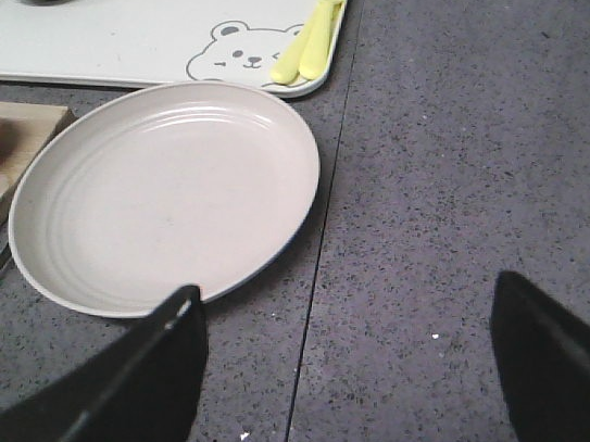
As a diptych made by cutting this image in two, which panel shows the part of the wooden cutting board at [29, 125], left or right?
Left
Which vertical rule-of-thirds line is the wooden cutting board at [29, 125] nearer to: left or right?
Left
